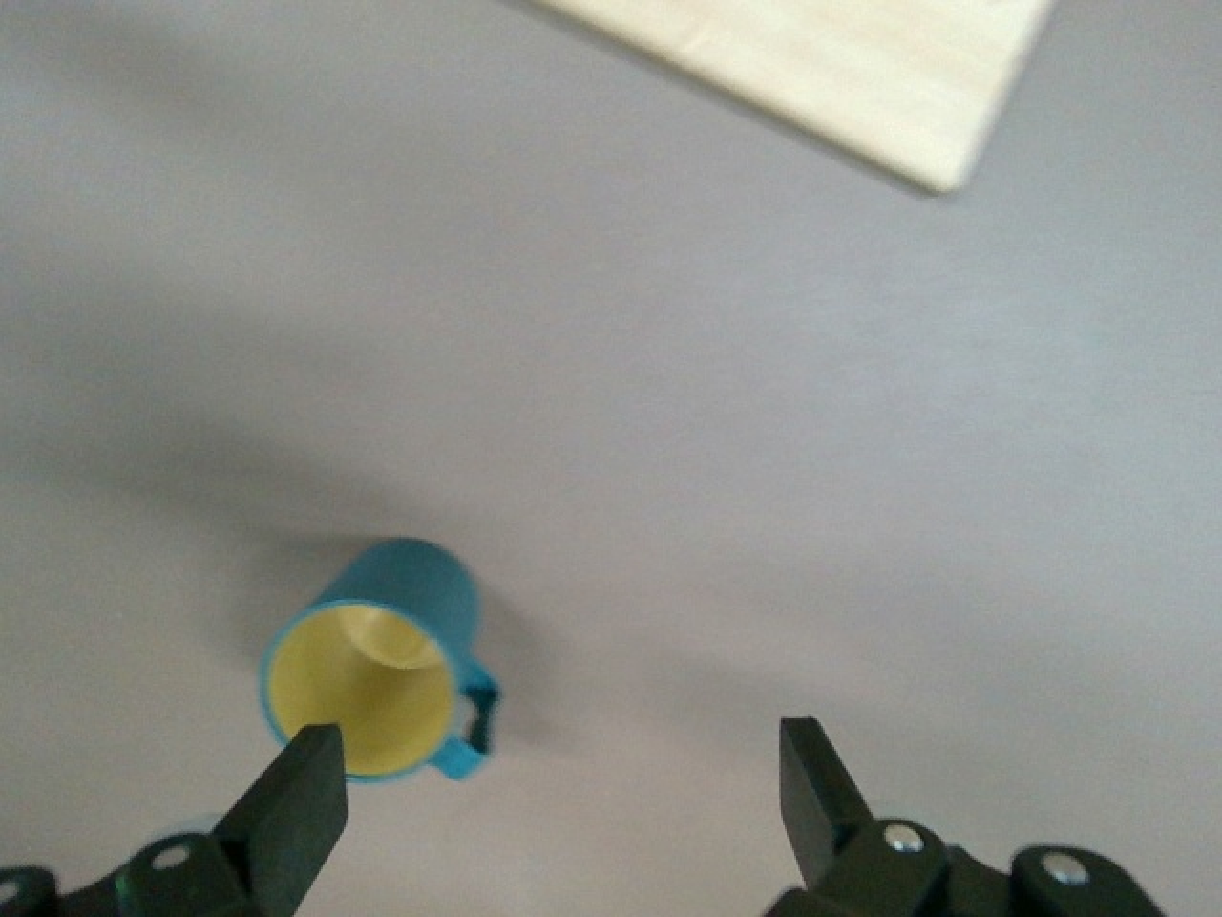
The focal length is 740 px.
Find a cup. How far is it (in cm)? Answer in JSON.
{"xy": [375, 660], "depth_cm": 37.7}
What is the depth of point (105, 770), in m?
0.403
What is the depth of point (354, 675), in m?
0.365
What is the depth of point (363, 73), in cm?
34.3
